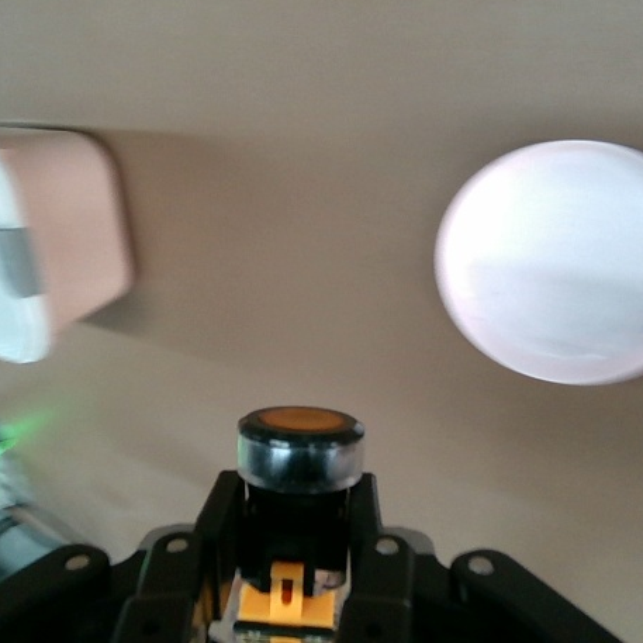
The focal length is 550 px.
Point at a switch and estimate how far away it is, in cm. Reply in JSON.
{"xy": [300, 452], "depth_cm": 13.4}
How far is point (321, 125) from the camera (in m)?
0.46
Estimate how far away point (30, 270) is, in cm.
47.0
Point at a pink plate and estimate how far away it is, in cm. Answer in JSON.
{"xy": [583, 259], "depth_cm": 39.7}
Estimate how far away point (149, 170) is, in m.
0.58
